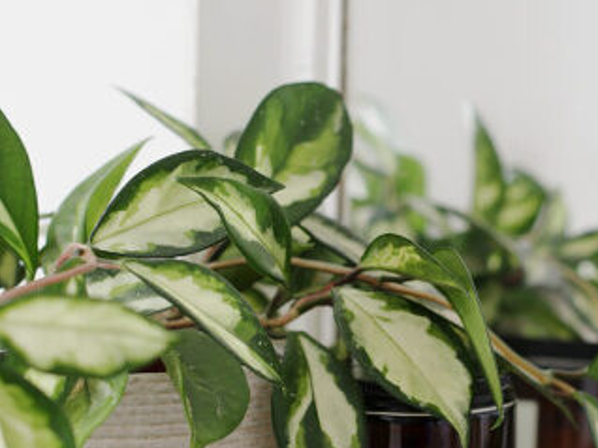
(1) Does the small leaf at pixel (168, 208) have a width larger than 0.64 inches?
Solution: yes
(2) What's the range from the camera to the small leaf at pixel (168, 208)? A rough figure will do.
Solution: It's about 27 inches away.
(3) What is the real-world size of the small leaf at pixel (168, 208) at its longest? A rough figure will do.
Solution: Best guess, 2 inches.
